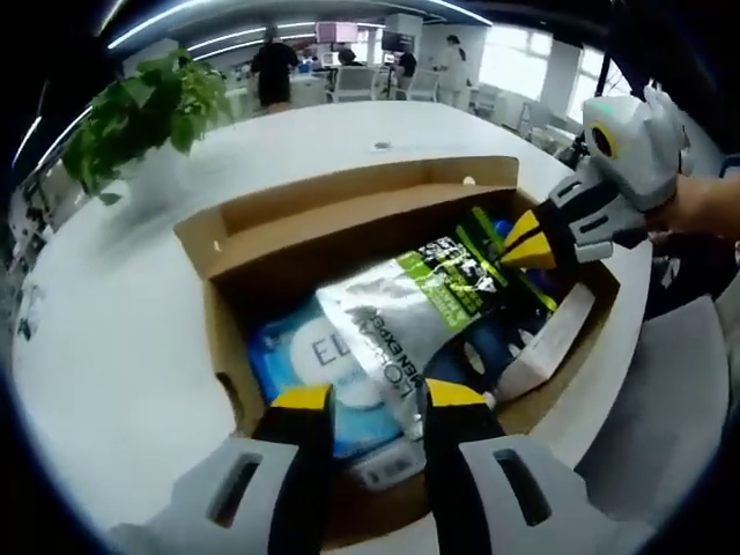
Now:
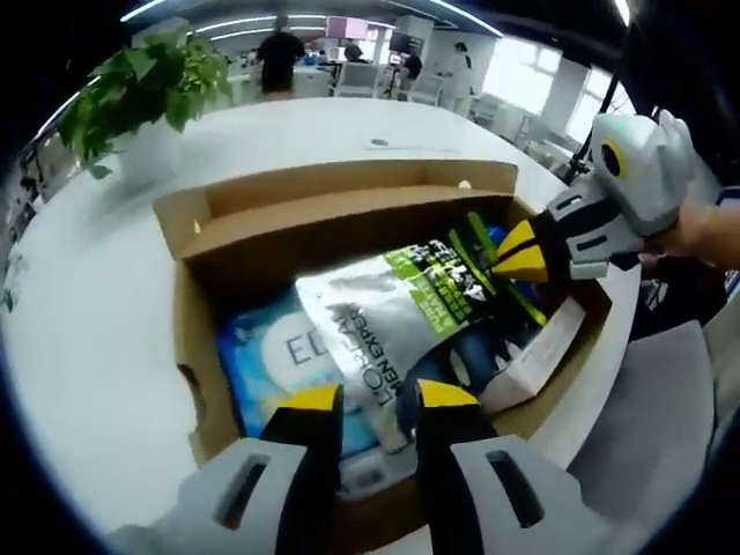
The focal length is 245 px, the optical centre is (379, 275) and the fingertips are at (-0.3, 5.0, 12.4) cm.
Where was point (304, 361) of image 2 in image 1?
[330, 361]
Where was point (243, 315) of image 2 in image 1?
[270, 323]
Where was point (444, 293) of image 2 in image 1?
[455, 288]
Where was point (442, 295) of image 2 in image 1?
[453, 291]
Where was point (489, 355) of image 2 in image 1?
[502, 344]
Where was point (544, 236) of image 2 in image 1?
[547, 223]
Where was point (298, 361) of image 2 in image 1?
[324, 362]
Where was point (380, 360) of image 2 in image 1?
[399, 356]
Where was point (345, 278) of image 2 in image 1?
[362, 283]
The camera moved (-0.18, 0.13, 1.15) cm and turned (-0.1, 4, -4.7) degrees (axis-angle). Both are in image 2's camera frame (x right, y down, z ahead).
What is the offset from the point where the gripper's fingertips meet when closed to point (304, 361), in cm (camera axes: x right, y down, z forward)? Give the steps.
In image 1: (330, 361)
Lens distortion: small
With the camera's turn undone = (330, 361) rotated by (0.1, -4, 4.7) degrees = (305, 357)
Disparity in y = 357 - 361 = -4 px, too small to triangulate
Estimated depth ≈ 13.3 cm
Right of the camera ≈ -4.4 cm
Down from the camera ≈ 5.0 cm
Offset = (right, down, depth) - fingertips = (-4.4, 5.0, 13.3) - (-0.3, 5.0, 12.4) = (-4.1, 0.0, 0.9) cm
Between the fingers? maybe
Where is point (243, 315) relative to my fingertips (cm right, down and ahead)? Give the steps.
In image 1: (270, 323)
Lens distortion: too large to triangulate
Estimated depth ≈ 14.3 cm
Right of the camera ≈ -9.0 cm
Down from the camera ≈ 2.6 cm
Offset = (right, down, depth) - fingertips = (-9.0, 2.6, 14.3) - (-0.3, 5.0, 12.4) = (-8.7, -2.4, 1.9) cm
Between the fingers? no
